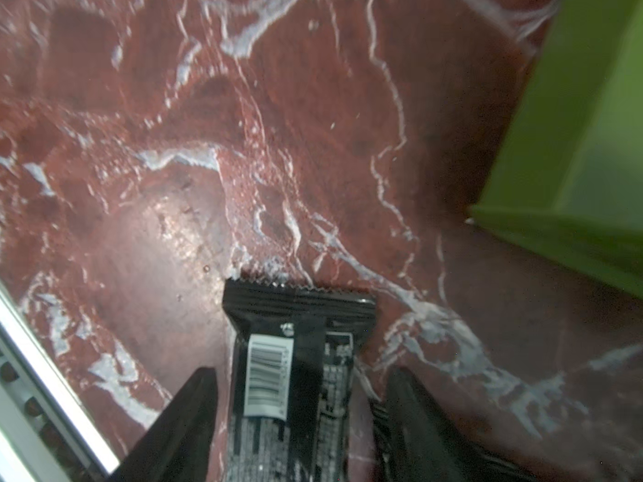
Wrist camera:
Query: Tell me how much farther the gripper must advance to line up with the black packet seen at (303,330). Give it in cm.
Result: 1.4 centimeters
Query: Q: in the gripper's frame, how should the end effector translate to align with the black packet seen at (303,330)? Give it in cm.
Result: Right by 0.0 centimeters, up by 0.6 centimeters
